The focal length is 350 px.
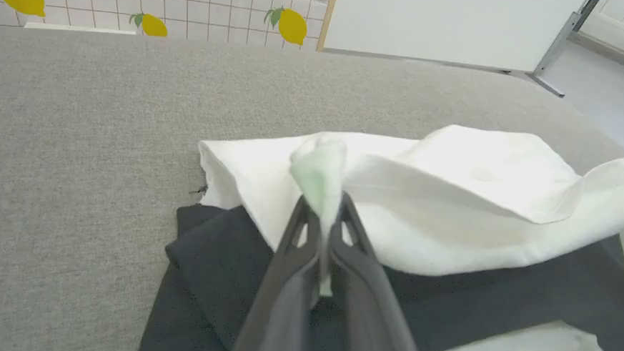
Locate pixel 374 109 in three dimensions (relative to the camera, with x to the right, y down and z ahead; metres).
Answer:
(0.065, -0.071, 0.374)

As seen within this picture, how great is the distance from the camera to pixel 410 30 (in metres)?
1.251

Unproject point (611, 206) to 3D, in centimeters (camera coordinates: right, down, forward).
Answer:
(20.3, 2.1, 23.3)

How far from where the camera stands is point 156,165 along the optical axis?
245 millimetres

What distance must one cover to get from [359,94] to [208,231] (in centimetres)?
25.0

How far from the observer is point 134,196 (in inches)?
8.77

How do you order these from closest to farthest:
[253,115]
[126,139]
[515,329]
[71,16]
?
1. [515,329]
2. [126,139]
3. [253,115]
4. [71,16]

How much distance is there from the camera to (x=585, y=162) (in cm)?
41.8

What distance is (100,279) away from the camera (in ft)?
0.597

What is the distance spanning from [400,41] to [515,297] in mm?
1200

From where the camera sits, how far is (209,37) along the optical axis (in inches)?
35.24

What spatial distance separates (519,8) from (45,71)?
1.554 metres

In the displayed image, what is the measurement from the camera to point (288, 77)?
15.04 inches

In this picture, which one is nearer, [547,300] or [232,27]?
[547,300]

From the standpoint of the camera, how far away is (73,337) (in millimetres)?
161

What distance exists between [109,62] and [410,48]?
1.185 metres

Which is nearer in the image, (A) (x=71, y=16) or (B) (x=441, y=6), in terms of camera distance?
(A) (x=71, y=16)

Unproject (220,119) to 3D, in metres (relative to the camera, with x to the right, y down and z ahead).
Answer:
(-0.078, -0.048, 0.299)

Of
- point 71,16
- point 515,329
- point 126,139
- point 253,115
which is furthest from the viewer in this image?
point 71,16

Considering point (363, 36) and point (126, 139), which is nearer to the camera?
point (126, 139)

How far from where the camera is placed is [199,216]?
217 millimetres

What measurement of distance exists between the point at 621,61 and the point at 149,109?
141.59 inches

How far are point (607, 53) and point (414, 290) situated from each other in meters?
3.474
